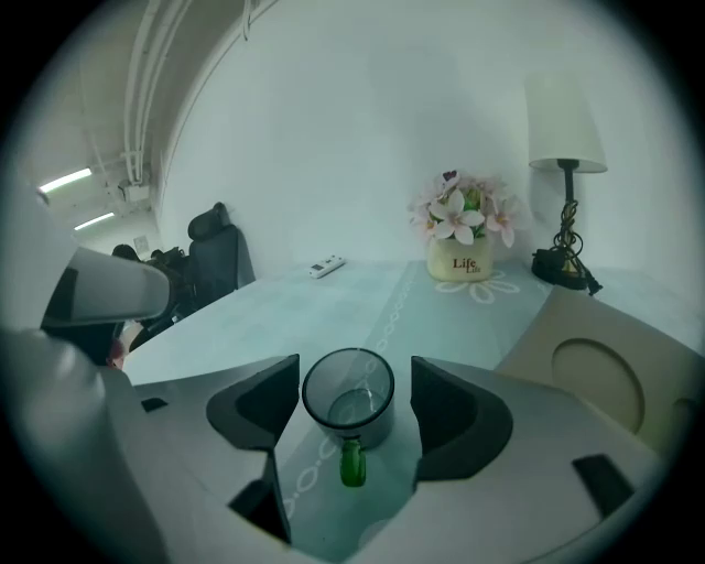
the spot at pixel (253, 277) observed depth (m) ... 0.81
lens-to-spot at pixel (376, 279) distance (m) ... 0.34
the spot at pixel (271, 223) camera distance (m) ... 0.60
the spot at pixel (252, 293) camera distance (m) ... 0.39
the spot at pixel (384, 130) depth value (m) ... 0.31
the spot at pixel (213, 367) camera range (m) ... 0.17
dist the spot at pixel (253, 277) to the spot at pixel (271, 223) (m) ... 0.37
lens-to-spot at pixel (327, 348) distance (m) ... 0.18
